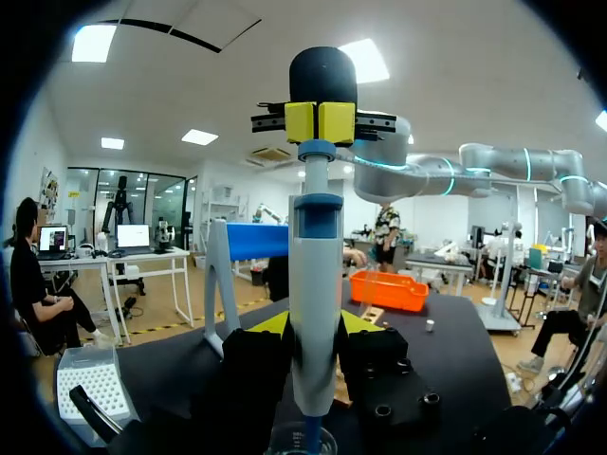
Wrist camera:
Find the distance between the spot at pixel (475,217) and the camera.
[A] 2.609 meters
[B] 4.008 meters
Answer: [B] 4.008 meters
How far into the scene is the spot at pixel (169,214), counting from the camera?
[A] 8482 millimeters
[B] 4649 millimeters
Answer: [B] 4649 millimeters
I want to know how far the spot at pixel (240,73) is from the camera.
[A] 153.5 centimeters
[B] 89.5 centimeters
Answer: [A] 153.5 centimeters
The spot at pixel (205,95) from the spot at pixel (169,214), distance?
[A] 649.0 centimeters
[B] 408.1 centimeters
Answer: [B] 408.1 centimeters
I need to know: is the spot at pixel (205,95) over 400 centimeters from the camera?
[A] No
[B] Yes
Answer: [A] No
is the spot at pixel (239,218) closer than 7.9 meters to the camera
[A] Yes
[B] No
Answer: [A] Yes
